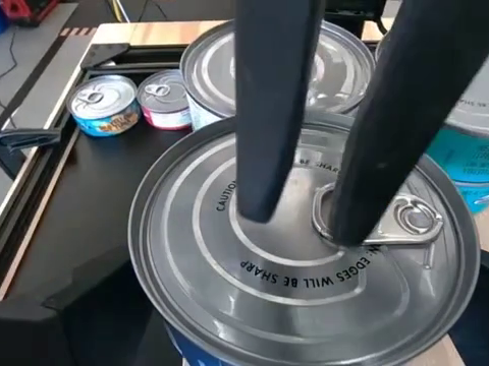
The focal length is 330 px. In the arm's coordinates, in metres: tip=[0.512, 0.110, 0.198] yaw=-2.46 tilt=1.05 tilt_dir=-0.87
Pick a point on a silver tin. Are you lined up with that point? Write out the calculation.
Silver tin: pixel (306, 244)
Where the gripper would land if it went straight down: (293, 243)
Offset right in the image ≈ 0.001 m
Offset up in the image ≈ -0.014 m
Image right, in the arm's axes = (cos(yaw), sin(yaw)) = (cos(-2.46), sin(-2.46)) = (-0.777, -0.630)
Image up, in the arm's axes = (-sin(yaw), cos(yaw)) = (0.630, -0.777)
Move = offset right × image right + offset up × image up = 0.001 × (-0.777, -0.630) + (-0.014) × (0.630, -0.777) = (-0.010, 0.010) m
Target = tip + move = (0.512, 0.110) + (-0.010, 0.010) = (0.502, 0.120) m
Length of the move = √((-0.010)² + 0.010²) = 0.014 m
Lined up (within 0.02 m)? 0.014 < 0.02, so yes
